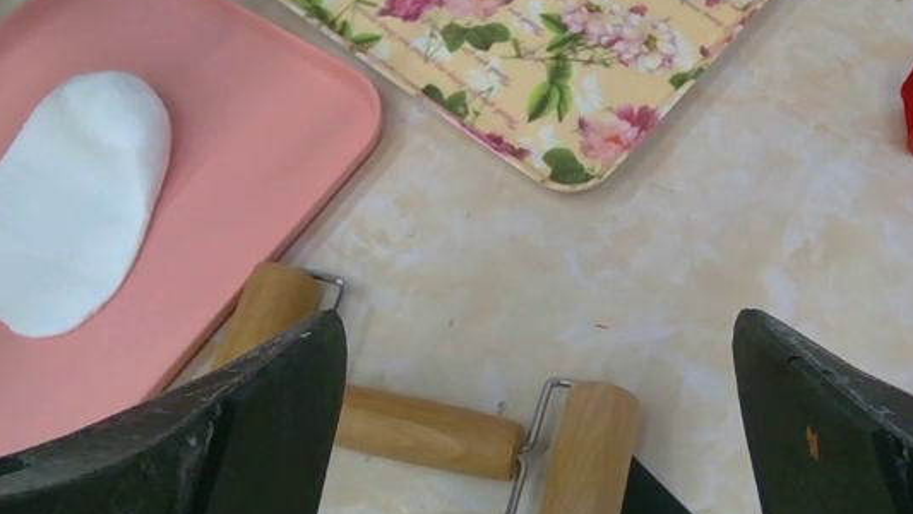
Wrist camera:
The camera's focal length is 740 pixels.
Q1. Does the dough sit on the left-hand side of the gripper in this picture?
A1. Yes

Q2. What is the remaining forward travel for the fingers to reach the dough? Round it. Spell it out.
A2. Sixteen centimetres

